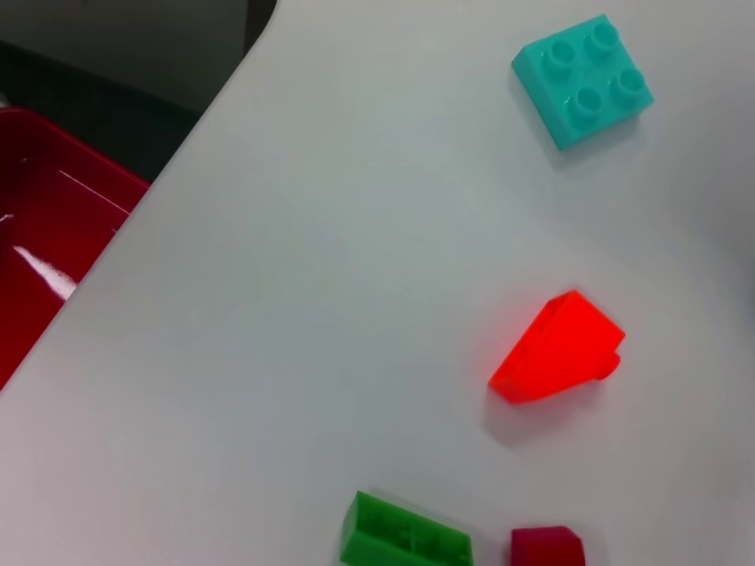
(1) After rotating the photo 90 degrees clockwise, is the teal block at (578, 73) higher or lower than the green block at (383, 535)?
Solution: Lower.
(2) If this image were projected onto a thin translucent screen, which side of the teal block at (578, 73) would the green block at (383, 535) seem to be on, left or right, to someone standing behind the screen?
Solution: Right.
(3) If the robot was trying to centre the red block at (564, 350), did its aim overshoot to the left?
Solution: Yes.
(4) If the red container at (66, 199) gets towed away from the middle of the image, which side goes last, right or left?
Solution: Right.
